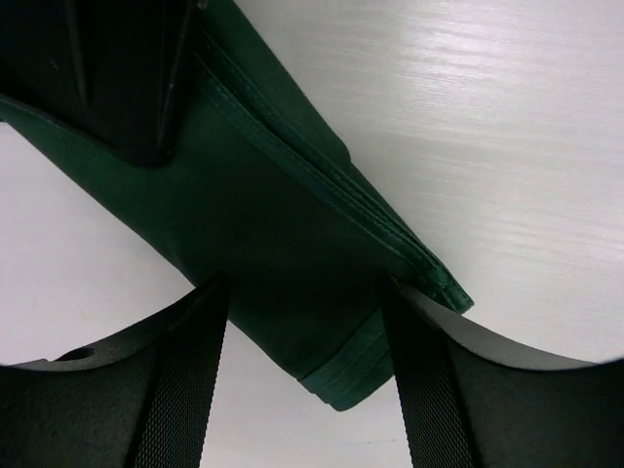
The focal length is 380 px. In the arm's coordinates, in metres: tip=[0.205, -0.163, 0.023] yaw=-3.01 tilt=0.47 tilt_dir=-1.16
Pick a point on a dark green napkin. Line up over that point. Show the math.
Dark green napkin: pixel (260, 199)
Going straight down, the gripper lands at: (305, 277)
Offset right in the image ~ -0.017 m
Offset up in the image ~ 0.032 m
Image right, in the arm's axes = (cos(yaw), sin(yaw)) = (cos(-3.01), sin(-3.01)) = (-0.991, -0.131)
Image up, in the arm's axes = (-sin(yaw), cos(yaw)) = (0.131, -0.991)
Move = offset right * image right + offset up * image up = -0.017 * (-0.991, -0.131) + 0.032 * (0.131, -0.991) = (0.021, -0.029) m
Goal = tip + move = (0.205, -0.163) + (0.021, -0.029) = (0.226, -0.192) m
Length of the move = sqrt(0.021**2 + (-0.029)**2) = 0.036 m
Lined up before the move (within 0.02 m)? 0.036 >= 0.02, so no
